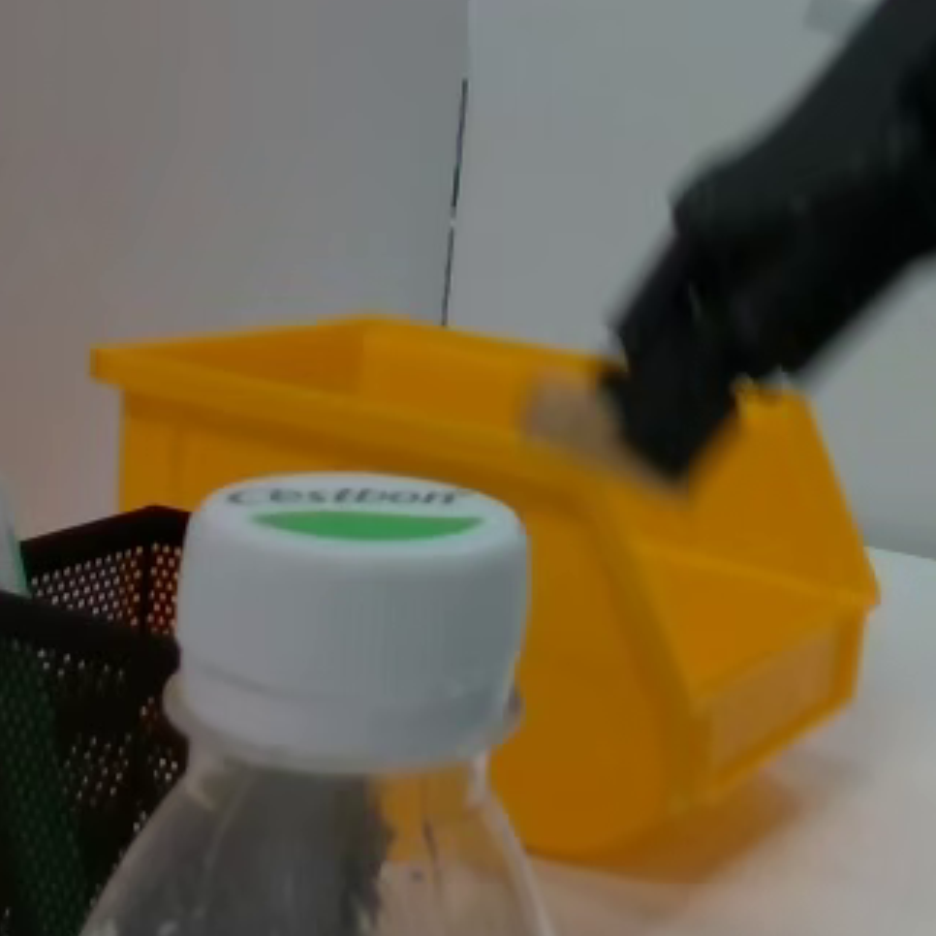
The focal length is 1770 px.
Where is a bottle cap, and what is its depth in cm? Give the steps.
Position in the image: (350, 600)
Endpoints: (177, 607), (519, 639)
Apparent size = sqrt((519 - 177)**2 + (639 - 607)**2) = 343 px
True size ~ 3.1 cm
Depth = focal length * true size / apparent size = 1770 * 3.1 / 343 = 16.0 cm
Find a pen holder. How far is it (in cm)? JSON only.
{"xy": [45, 757], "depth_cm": 34.5}
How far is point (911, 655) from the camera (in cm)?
71.7
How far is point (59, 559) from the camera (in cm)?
39.1
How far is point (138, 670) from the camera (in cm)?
33.5
